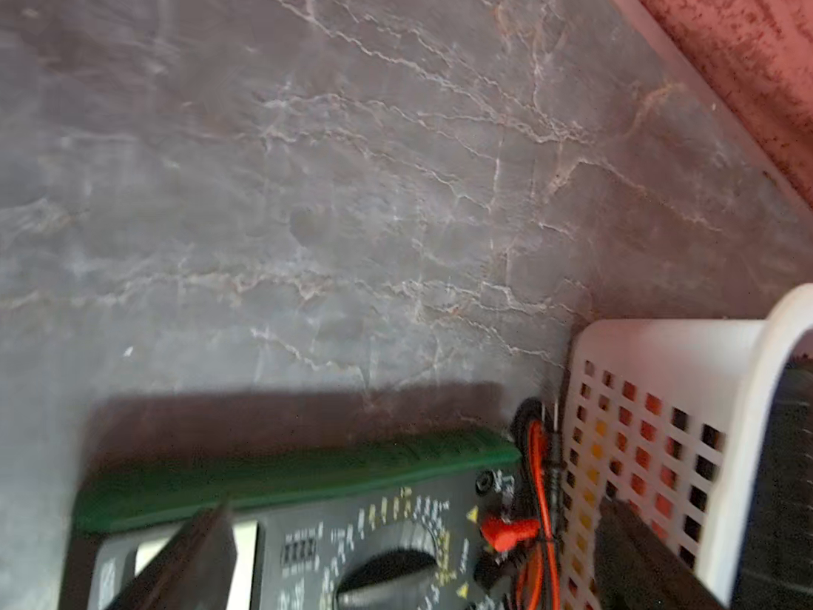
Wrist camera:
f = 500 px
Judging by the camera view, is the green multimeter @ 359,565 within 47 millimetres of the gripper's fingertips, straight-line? no
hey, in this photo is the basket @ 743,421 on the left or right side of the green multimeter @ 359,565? right
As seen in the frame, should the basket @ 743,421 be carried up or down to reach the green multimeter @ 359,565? down
